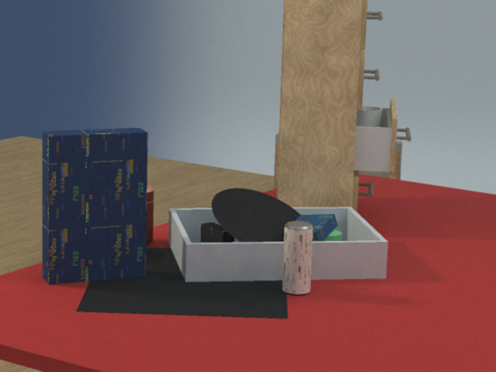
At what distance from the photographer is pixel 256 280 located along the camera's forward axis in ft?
8.560

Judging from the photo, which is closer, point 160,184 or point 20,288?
point 20,288

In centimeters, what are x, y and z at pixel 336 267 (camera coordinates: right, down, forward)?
(17.5, 16.1, 263.1)

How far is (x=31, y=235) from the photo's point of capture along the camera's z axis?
640.0 centimetres

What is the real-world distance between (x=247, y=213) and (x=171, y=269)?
20.8 centimetres

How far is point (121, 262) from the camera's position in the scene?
258.3 centimetres

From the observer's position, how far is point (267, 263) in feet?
8.549

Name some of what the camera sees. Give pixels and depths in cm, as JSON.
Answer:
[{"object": "can", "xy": [297, 258], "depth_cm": 249.8}, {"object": "box", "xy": [94, 204], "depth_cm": 253.7}]

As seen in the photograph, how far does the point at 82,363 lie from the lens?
6.957ft

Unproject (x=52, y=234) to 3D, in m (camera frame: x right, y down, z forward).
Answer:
(-0.368, 0.091, 2.519)

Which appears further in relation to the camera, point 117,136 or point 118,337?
point 117,136

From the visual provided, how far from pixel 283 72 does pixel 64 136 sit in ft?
2.016

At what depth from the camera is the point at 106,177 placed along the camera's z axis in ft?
8.318

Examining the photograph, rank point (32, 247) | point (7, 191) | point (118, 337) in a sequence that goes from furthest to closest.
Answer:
point (7, 191) > point (32, 247) > point (118, 337)

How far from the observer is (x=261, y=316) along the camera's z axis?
2.387m

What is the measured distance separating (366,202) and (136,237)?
35.16 inches

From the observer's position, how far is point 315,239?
2.673 metres

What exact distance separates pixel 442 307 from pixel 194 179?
5.344m
